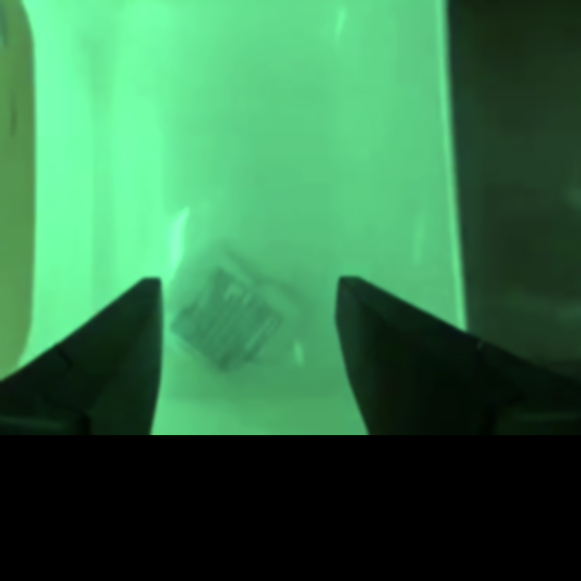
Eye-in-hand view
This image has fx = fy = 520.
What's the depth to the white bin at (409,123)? 9.1in
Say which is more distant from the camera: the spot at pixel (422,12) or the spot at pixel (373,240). The spot at pixel (373,240)
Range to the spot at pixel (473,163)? 9.4in
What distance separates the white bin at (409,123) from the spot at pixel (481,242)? 2.3in
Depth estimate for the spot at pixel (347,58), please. 9.5in
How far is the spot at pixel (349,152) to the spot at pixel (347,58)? 1.7in
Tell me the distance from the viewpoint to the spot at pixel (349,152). 9.3in
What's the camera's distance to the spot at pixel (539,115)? 9.5in
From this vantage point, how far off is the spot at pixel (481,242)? 9.3in
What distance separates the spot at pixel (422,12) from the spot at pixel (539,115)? 3.1in
